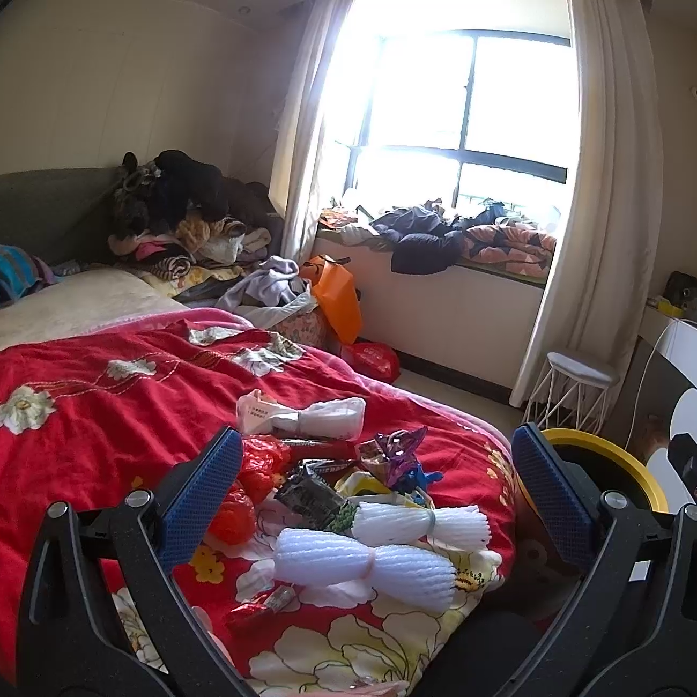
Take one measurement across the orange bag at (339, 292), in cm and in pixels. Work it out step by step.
True span ≈ 46.4 cm
Edges: (318, 256), (361, 328)
Span in the image = sqrt((361 - 318)^2 + (328 - 256)^2) = 84 px
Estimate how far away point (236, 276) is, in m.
1.72
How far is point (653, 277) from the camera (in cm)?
109.7
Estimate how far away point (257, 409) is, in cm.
36.9
